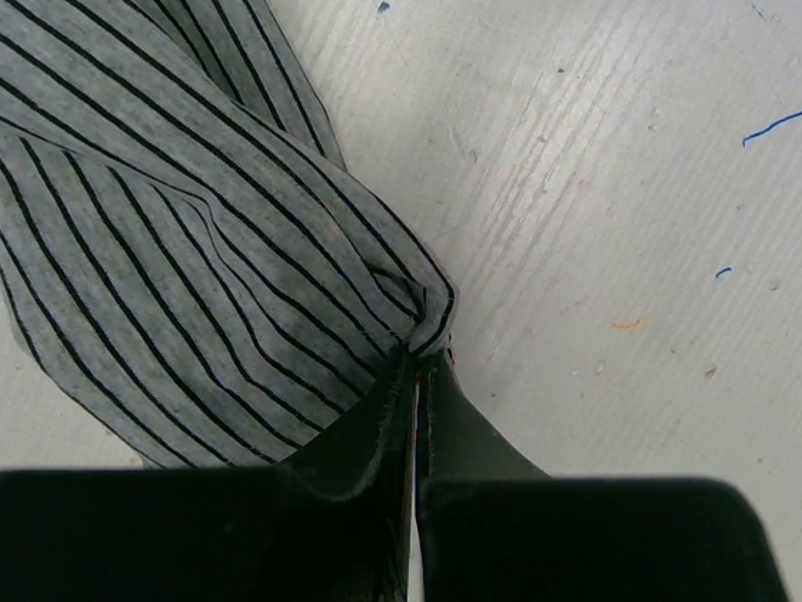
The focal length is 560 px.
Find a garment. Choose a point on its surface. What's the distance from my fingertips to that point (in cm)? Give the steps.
Where the fingertips would meet: at (424, 355), depth ≈ 14.8 cm
Garment: at (206, 280), depth ≈ 13.9 cm
Forward = object depth - fingertip depth = 13.9 - 14.8 = -0.9 cm
Right of the fingertips ≈ -5.4 cm
Down from the fingertips ≈ -2.0 cm
Total distance = √(forward² + right² + down²) = √((-0.9)² + (-5.4)² + (-2.0)²) = 5.8 cm
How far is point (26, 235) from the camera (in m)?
0.130
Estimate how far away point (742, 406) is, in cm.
17.6
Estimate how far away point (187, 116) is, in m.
0.129
